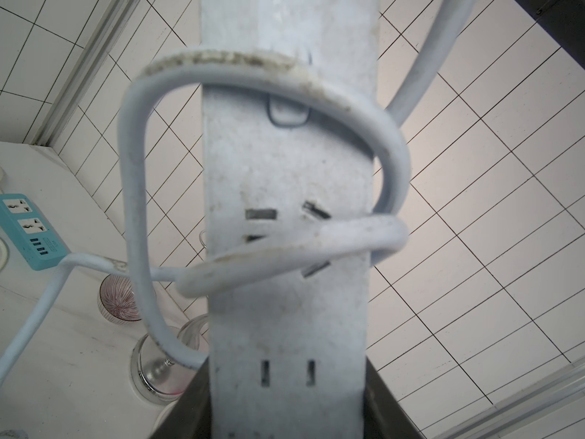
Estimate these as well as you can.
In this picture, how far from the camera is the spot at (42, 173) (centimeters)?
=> 58.7 centimeters or so.
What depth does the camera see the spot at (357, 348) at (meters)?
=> 0.071 meters or so.
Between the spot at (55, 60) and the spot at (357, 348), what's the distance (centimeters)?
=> The distance is about 85.0 centimeters.
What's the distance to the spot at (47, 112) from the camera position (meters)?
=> 0.628 meters or so.
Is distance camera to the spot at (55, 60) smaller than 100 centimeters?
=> yep
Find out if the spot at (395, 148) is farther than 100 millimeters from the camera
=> nope
